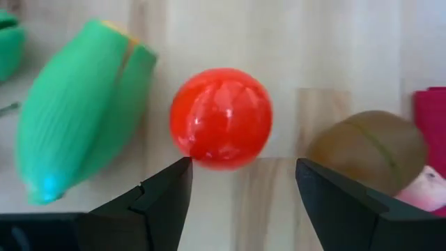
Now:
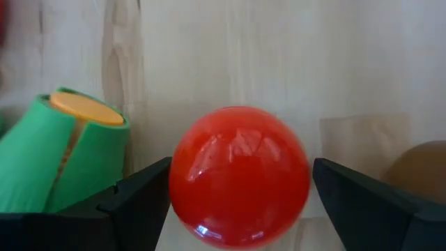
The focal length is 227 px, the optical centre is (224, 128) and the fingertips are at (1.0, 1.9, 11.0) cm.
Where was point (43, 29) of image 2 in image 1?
out of view
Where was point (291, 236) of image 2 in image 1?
[267, 173]
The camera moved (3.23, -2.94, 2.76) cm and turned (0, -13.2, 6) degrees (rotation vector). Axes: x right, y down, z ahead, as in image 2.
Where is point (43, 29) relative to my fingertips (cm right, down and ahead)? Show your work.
In image 1: out of view, so can't triangulate
Depth ≈ 12.1 cm
Right of the camera ≈ -9.8 cm
Down from the camera ≈ -5.3 cm
From the fingertips = (right, down, depth) - fingertips = (-9.8, -5.3, 12.1) - (1.0, 1.9, 11.0) = (-10.8, -7.2, 1.1) cm
Between the fingers? no
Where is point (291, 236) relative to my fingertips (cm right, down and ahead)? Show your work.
In image 1: (267, 173)
Lens distortion: small
Corrected for the turn = (267, 173) rotated by (0, 13.2, -6) degrees = (330, 168)
Parallax in y = 168 - 236 = -68 px
Pixels from centre = 168 - 128 = 40 px
Depth = (focal length * move down - pixels from centre * move ahead) / parallax = (227 * (-2.94) - 40 * 2.76) / (-68) = (-667.38 - 110.4) / (-68) = -777.78 / (-68) = 11.4 cm
Right of the camera = (x - centre x) * depth / focal length = (291 - 224) * 11.4 / 227 = 3.4 cm
Down from the camera = (y - centre y) * depth / focal length = (236 - 128) * 11.4 / 227 = 5.4 cm
From the fingertips = (right, down, depth) - fingertips = (3.4, 5.4, 11.4) - (1.0, 1.9, 11.0) = (2.4, 3.5, 0.4) cm
Between the fingers? no
